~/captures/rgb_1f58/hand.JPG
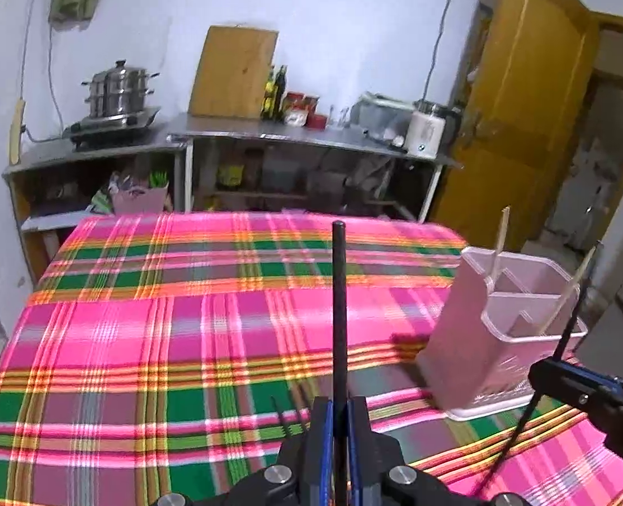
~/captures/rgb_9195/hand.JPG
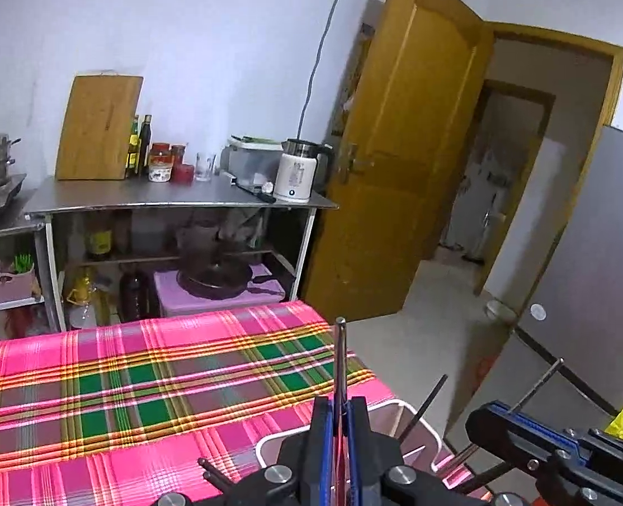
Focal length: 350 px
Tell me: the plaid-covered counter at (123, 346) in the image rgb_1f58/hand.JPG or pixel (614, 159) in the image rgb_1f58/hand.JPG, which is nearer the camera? plaid-covered counter at (123, 346) in the image rgb_1f58/hand.JPG
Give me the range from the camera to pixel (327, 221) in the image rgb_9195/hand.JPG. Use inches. 61.4
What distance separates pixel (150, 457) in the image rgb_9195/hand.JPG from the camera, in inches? 11.8
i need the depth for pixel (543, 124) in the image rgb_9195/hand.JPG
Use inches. 89.6
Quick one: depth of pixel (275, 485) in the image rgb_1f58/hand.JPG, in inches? 2.7
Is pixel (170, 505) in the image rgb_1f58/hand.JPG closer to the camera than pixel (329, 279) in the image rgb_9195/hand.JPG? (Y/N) Y
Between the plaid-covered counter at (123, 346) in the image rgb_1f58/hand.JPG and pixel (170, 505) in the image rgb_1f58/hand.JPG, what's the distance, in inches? 11.7
